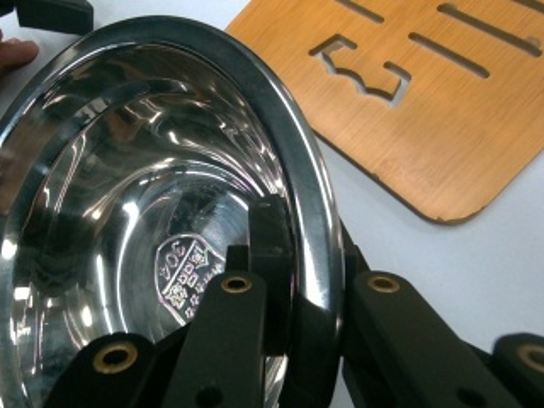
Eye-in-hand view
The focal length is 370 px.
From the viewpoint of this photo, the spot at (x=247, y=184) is 12.3 cm away.
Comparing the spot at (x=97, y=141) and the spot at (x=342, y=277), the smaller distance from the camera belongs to the spot at (x=342, y=277).
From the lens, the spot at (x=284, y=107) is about 8.4 cm away.
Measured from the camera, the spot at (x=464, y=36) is 14.1 cm away.
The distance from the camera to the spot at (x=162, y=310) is 13.6 cm.
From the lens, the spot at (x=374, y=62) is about 15.0 cm away.
